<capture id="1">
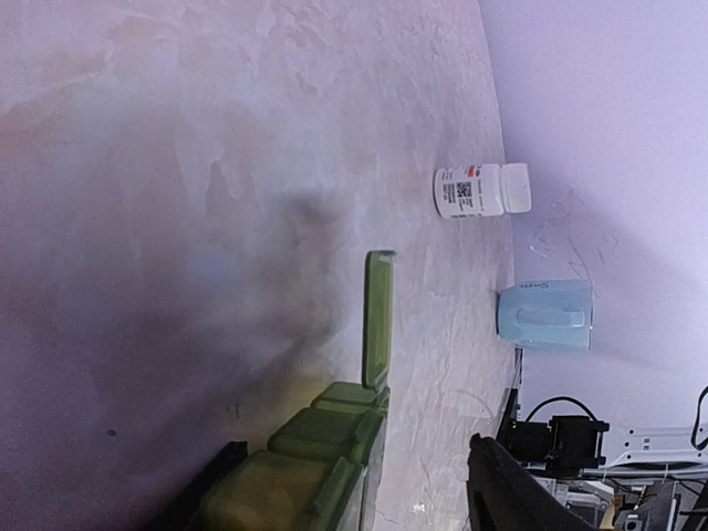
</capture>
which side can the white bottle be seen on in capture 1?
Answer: right
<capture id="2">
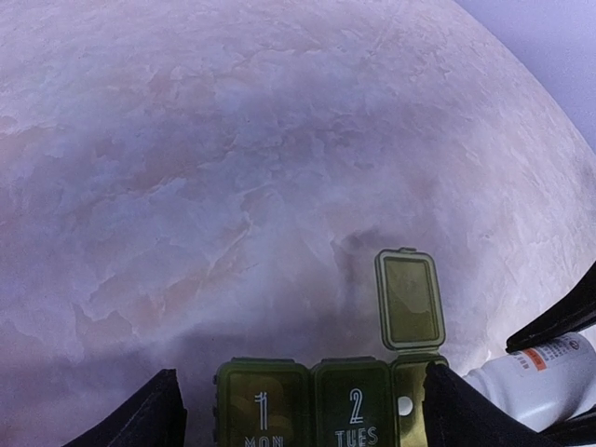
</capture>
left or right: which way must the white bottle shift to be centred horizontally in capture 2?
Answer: left
